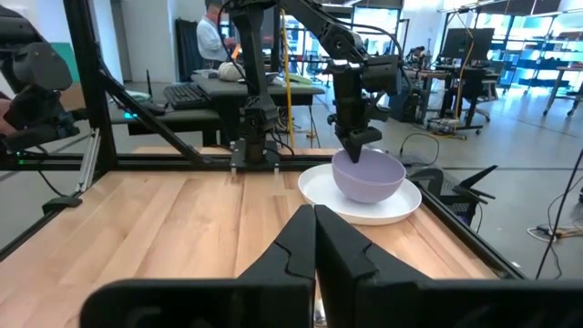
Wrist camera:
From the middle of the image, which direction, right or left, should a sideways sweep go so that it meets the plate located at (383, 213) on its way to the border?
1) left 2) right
2)
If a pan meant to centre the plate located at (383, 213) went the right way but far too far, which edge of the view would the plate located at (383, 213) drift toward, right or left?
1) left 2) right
1)
